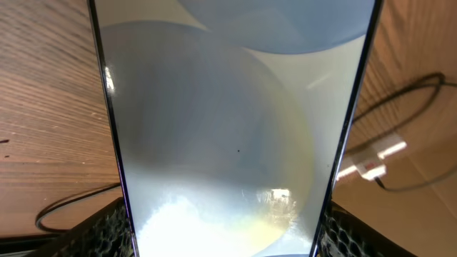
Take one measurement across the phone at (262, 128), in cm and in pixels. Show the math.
Actual span ≈ 7.8 cm
Edge pixels: (112, 128), (349, 128)
Span in the image = 349 - 112 = 237 px
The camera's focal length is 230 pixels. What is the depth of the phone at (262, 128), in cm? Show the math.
Distance from the camera = focal length × actual span / span in the image = 230 × 7.8 / 237 = 7.6 cm
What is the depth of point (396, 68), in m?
0.247
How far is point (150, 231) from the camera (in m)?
0.092
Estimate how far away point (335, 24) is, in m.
0.063
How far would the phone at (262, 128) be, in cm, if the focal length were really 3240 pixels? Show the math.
Distance from the camera = focal length × actual span / span in the image = 3240 × 7.8 / 237 = 106.6 cm
